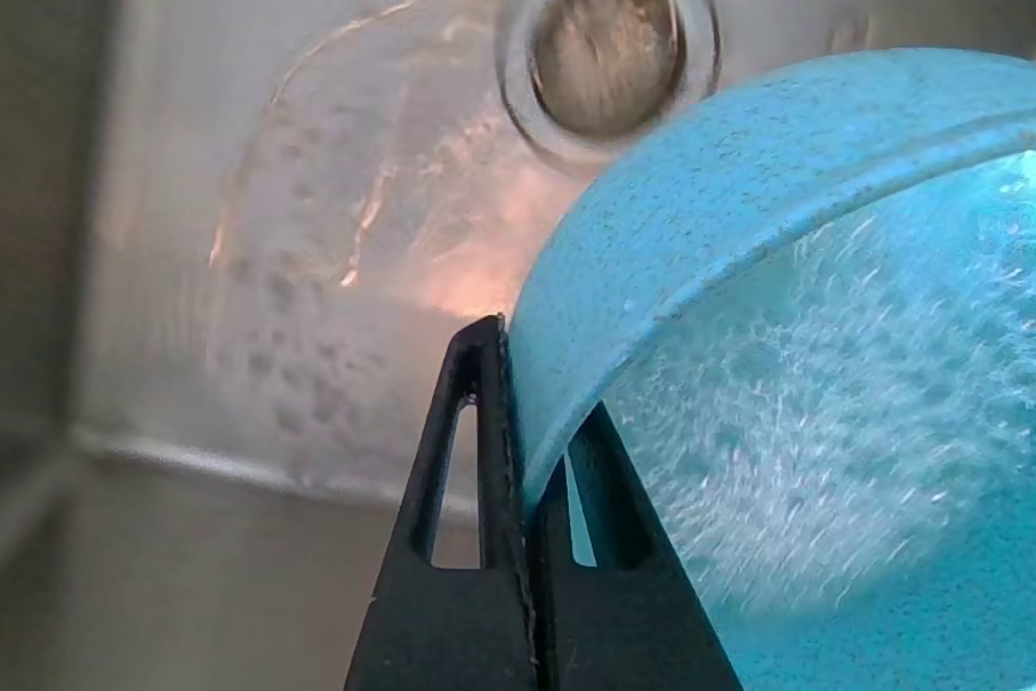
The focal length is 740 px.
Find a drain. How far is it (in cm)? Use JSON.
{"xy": [608, 33], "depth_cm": 37.3}
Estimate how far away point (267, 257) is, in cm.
39.5
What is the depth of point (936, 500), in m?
0.181
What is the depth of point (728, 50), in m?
0.381
